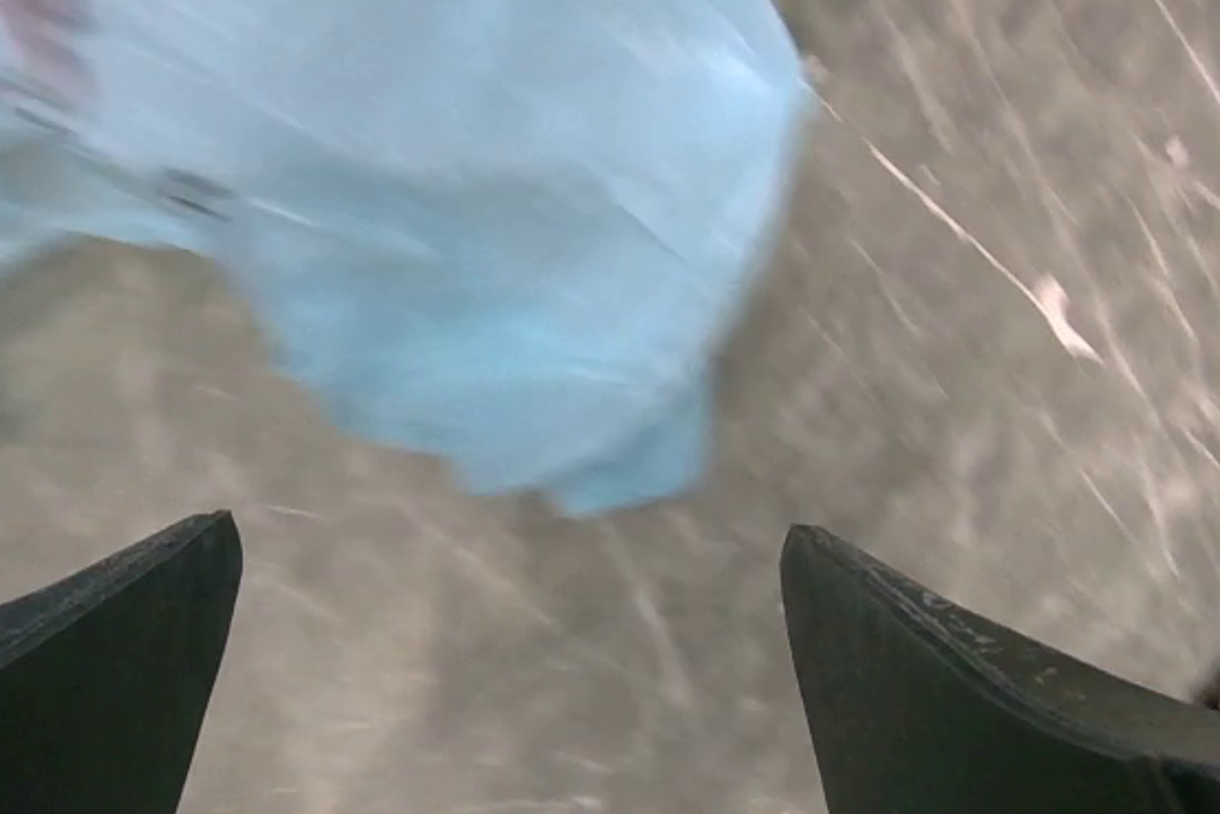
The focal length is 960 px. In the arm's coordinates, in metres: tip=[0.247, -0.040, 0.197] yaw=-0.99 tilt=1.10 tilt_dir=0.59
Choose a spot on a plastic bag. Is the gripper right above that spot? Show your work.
Plastic bag: pixel (422, 100)
Going straight down, the gripper lands at: (541, 593)
Error right in the image ≈ -0.016 m
Error up in the image ≈ 0.075 m
Image right, in the arm's axes = (cos(yaw), sin(yaw)) = (cos(-0.99), sin(-0.99)) = (0.549, -0.836)
Image up, in the arm's axes = (-sin(yaw), cos(yaw)) = (0.836, 0.549)
Move = error right × image right + error up × image up = -0.016 × (0.549, -0.836) + 0.075 × (0.836, 0.549) = (0.054, 0.055) m
Target = tip + move = (0.247, -0.040) + (0.054, 0.055) = (0.301, 0.015) m
Length of the move = √(0.054² + 0.055²) = 0.077 m
Lined up (within 0.02 m)? 0.077 ≥ 0.02, so no
